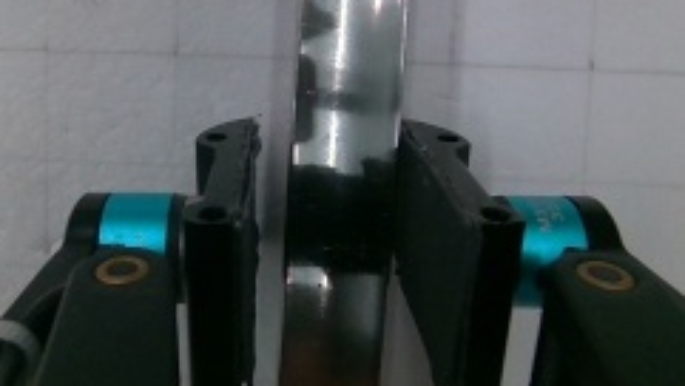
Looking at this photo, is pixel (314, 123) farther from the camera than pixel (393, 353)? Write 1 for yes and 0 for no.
0
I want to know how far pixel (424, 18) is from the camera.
4.2 inches
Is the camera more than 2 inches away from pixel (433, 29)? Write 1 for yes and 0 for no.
1
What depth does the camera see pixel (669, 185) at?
4.6 inches
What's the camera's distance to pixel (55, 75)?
4.1 inches
